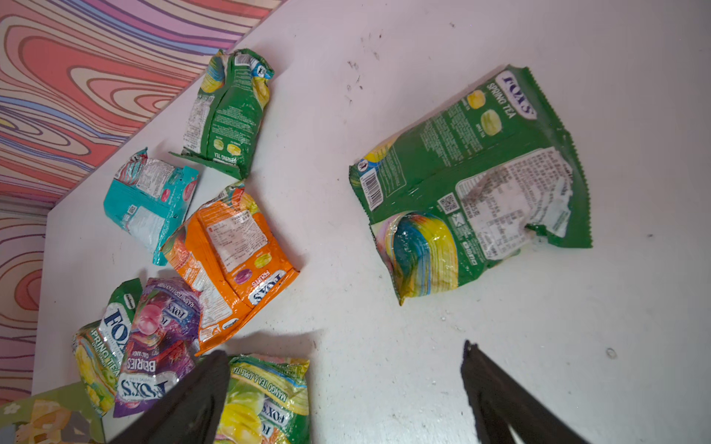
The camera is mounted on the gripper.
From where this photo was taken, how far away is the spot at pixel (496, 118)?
18.0cm.
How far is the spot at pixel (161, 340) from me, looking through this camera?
28.6cm.
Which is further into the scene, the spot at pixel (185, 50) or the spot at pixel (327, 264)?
The spot at pixel (185, 50).
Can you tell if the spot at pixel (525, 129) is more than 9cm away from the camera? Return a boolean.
True
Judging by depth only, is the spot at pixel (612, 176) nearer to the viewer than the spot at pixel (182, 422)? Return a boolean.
False
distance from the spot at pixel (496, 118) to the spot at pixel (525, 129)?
2.0cm.
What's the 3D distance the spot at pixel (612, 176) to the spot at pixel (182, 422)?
26.5cm.
